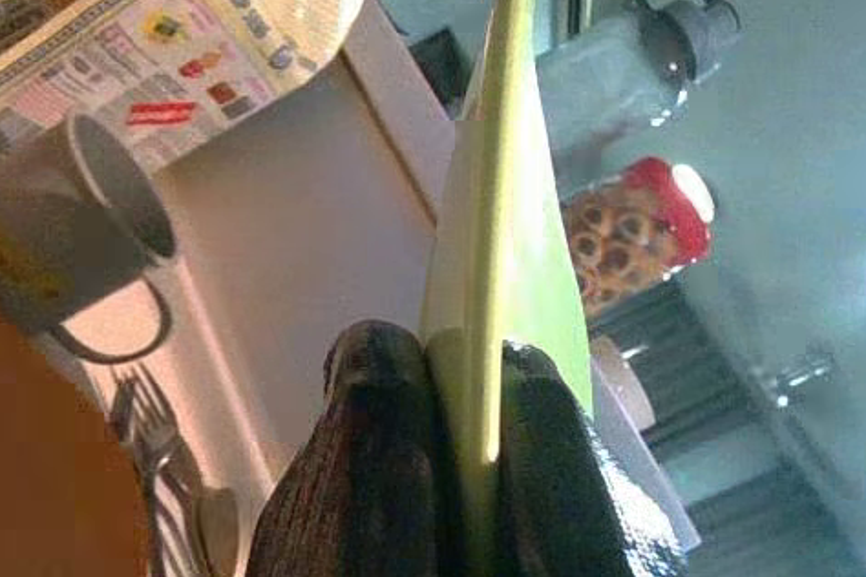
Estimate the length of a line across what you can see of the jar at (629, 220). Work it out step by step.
Physical size ≈ 9.5 cm
Opposite edges: (608, 180), (662, 281)
Apparent size = √((662 - 608)² + (281 - 180)²) = 115 px
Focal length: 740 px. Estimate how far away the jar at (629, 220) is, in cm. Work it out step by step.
Distance = focal length · physical size / apparent size = 740 · 9.5 / 115 = 61.1 cm
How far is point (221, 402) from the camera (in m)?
0.477
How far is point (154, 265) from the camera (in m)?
0.337
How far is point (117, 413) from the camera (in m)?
0.378
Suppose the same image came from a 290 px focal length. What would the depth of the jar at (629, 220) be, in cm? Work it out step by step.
Distance = focal length · physical size / apparent size = 290 · 9.5 / 115 = 24.0 cm
